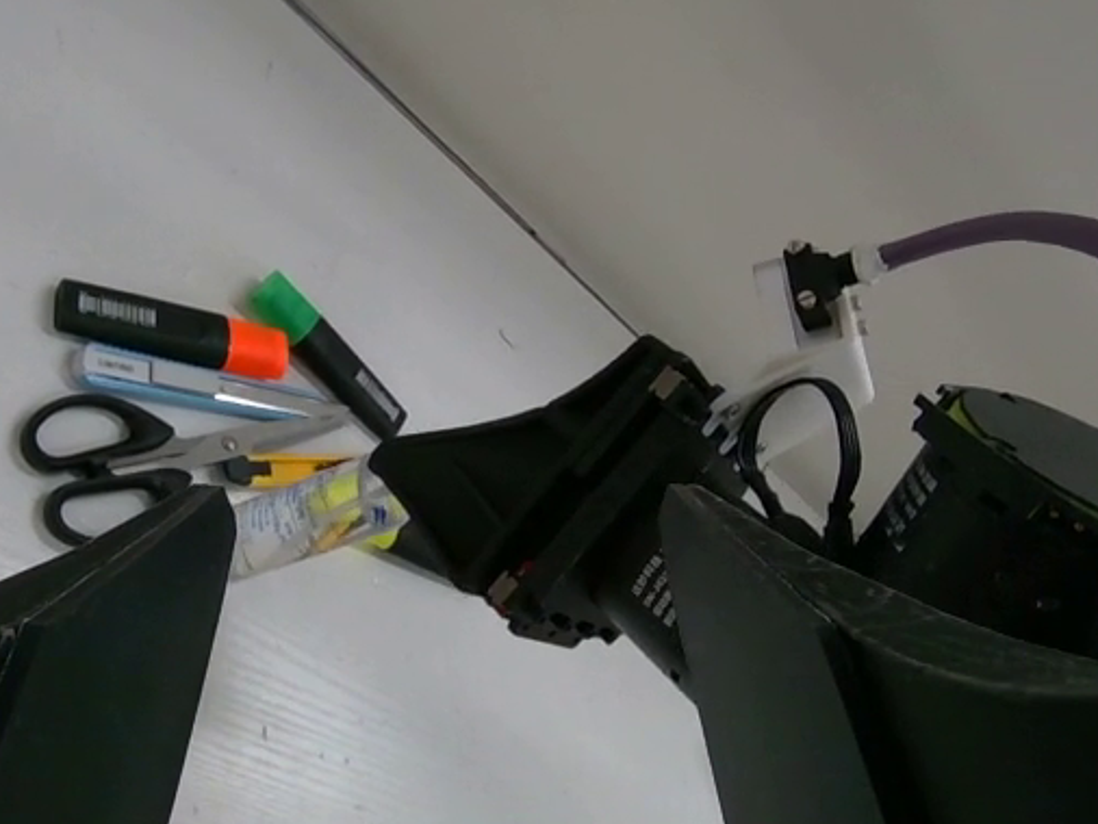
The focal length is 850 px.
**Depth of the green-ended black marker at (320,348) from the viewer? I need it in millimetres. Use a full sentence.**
The green-ended black marker at (320,348) lies at roughly 431 mm from the camera.

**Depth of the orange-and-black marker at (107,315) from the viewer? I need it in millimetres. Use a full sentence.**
The orange-and-black marker at (107,315) lies at roughly 351 mm from the camera.

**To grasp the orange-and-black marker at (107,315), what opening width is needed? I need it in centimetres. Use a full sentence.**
The orange-and-black marker at (107,315) is approximately 2.5 cm in width.

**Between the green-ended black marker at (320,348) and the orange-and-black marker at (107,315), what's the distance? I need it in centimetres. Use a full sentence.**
The direct distance between the green-ended black marker at (320,348) and the orange-and-black marker at (107,315) works out to 11.0 cm.

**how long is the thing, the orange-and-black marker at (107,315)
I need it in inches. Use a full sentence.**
Tip to tip, the orange-and-black marker at (107,315) measures about 4.1 in.

